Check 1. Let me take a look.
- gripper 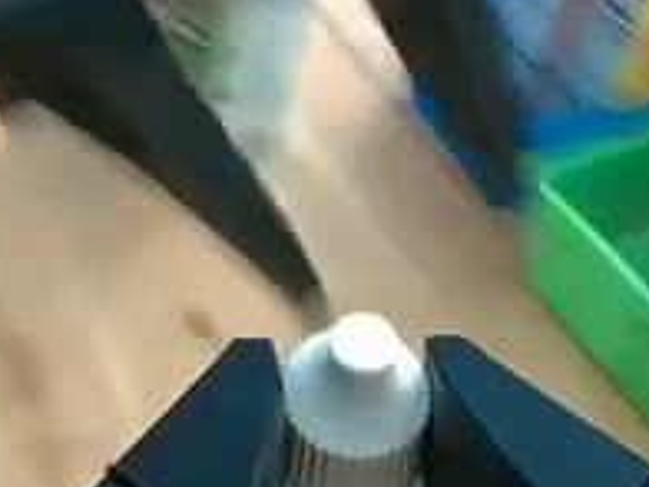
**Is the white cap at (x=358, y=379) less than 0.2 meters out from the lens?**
yes

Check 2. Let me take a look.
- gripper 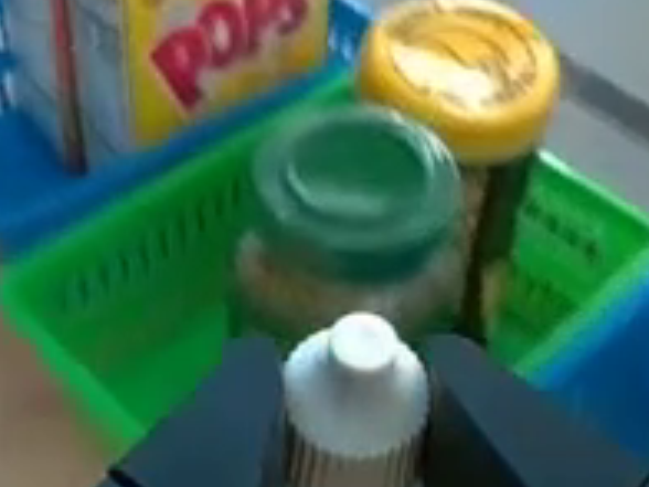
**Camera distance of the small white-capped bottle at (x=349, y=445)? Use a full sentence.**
The depth of the small white-capped bottle at (x=349, y=445) is 0.095 meters.

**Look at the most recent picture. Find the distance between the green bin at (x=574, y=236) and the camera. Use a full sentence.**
From where the picture was taken, the green bin at (x=574, y=236) is about 0.323 meters away.

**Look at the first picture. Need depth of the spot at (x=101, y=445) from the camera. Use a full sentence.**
From where the picture was taken, the spot at (x=101, y=445) is about 0.355 meters away.

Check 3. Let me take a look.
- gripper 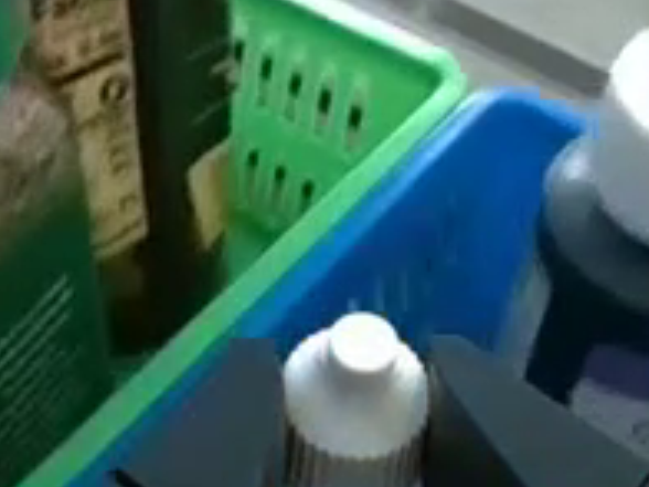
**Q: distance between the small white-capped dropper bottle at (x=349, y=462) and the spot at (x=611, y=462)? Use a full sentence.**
Measured point to point, the small white-capped dropper bottle at (x=349, y=462) and the spot at (x=611, y=462) are 0.027 meters apart.

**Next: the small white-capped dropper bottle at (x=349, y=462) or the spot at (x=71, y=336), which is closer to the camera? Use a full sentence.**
Of the small white-capped dropper bottle at (x=349, y=462) and the spot at (x=71, y=336), the shallower in depth is the small white-capped dropper bottle at (x=349, y=462).

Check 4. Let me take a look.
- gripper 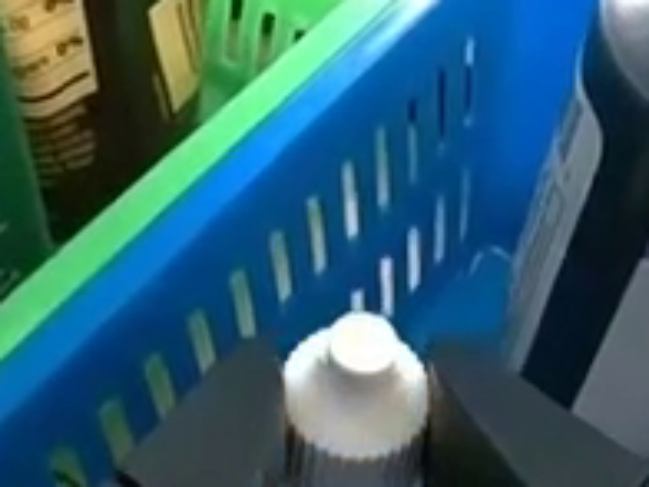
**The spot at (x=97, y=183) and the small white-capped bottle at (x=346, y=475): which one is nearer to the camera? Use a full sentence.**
Checking the spot at (x=97, y=183) against the small white-capped bottle at (x=346, y=475), the one with less depth is the small white-capped bottle at (x=346, y=475).

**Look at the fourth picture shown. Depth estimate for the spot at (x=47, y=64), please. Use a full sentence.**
Along the camera's viewing axis, the spot at (x=47, y=64) is 0.144 meters out.

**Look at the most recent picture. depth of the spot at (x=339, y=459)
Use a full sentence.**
The camera sees the spot at (x=339, y=459) at a depth of 0.099 meters.

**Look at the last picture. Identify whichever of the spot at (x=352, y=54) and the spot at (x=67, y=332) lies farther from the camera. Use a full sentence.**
Of the spot at (x=352, y=54) and the spot at (x=67, y=332), the more distant from the viewpoint is the spot at (x=352, y=54).

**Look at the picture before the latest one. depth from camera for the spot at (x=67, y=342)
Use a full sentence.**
From the look of it, the spot at (x=67, y=342) is 0.158 meters from the camera.

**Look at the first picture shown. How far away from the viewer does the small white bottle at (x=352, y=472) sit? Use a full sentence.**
The small white bottle at (x=352, y=472) is at a depth of 0.097 meters.

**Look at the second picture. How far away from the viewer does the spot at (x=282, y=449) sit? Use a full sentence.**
Relative to the camera, the spot at (x=282, y=449) sits at a depth of 0.092 meters.

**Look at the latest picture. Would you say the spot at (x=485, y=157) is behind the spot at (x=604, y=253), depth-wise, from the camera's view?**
yes

